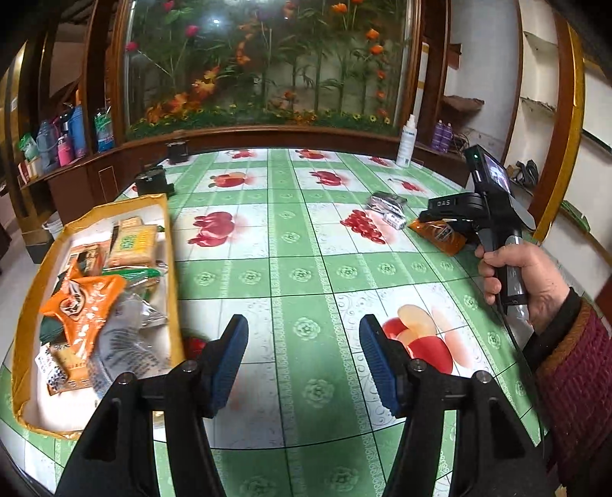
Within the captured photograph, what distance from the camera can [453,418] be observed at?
0.13 meters

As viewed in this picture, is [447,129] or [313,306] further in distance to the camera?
[447,129]

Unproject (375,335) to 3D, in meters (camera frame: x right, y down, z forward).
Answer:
(0.033, 0.036, 0.100)

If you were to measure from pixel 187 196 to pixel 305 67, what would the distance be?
1.22 meters

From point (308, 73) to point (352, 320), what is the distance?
1.43 metres

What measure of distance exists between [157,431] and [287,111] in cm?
146.1

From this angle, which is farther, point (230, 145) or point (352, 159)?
point (230, 145)

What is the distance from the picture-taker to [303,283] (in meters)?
0.24

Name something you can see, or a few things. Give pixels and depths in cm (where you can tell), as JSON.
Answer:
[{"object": "similar orange pouch", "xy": [84, 301]}, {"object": "yellow-rimmed tray", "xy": [168, 237], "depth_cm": 20.8}]

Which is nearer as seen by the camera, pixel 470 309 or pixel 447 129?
pixel 470 309

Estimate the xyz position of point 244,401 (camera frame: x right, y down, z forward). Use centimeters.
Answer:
(-4.2, 10.3, 14.1)

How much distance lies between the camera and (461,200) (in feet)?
0.78

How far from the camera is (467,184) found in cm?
144.7

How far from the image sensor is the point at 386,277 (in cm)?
25.7

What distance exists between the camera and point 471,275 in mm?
271

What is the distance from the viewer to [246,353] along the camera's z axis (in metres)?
0.17

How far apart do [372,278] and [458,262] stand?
0.16 metres

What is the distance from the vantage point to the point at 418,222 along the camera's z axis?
0.35 metres
